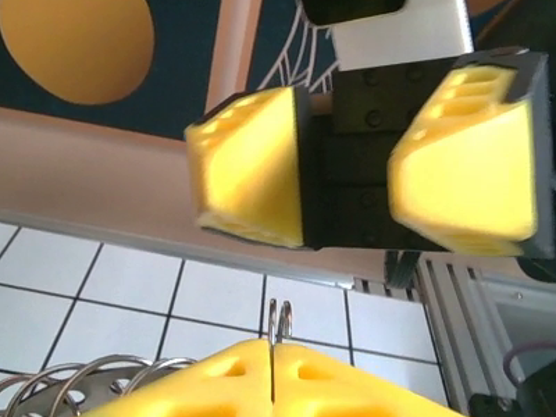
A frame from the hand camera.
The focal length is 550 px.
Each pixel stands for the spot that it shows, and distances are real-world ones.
Straight-line distance, the spot at pixel [146, 99] to the spot at pixel [252, 36]: 15.0 centimetres.
In the real scene, the spot at pixel [3, 252] and the spot at pixel [401, 131] are separated by 55.2 centimetres, point to point.
In camera coordinates, the spot at pixel [252, 36] has a depth of 60.0 centimetres.
The spot at pixel [417, 335] is at a depth of 65.1 centimetres.
Looking through the camera, the spot at pixel [323, 324] is about 63.2 centimetres away.
The estimated depth of the spot at pixel [146, 99] from the camera is 64.7 centimetres.
From where the picture was taken, the spot at pixel [268, 381] is about 7.8 centimetres away.
The camera sees the spot at pixel [3, 252] at a depth of 61.5 centimetres.
